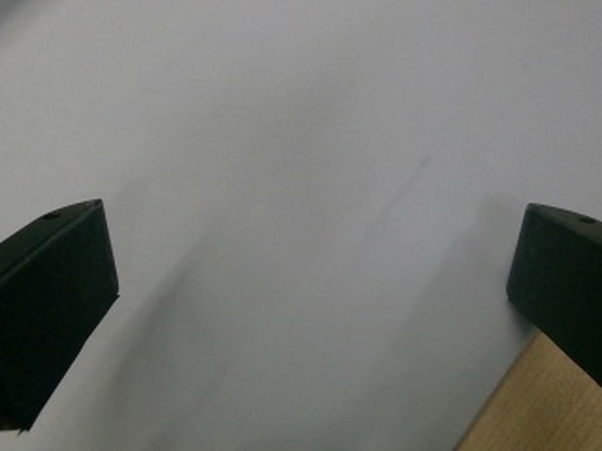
Query: Of the two, the spot at pixel (14, 27) and the spot at pixel (371, 230), which one is farther back? Answer in a sentence.
Result: The farther one is the spot at pixel (14, 27).
Query: Which is closer: the spot at pixel (189, 386), the spot at pixel (153, 59)? Answer in a sentence.
Result: That's the spot at pixel (189, 386).
Query: I need to know: is the spot at pixel (187, 164) nearer the camera than the spot at pixel (379, 388) is?
Result: No.
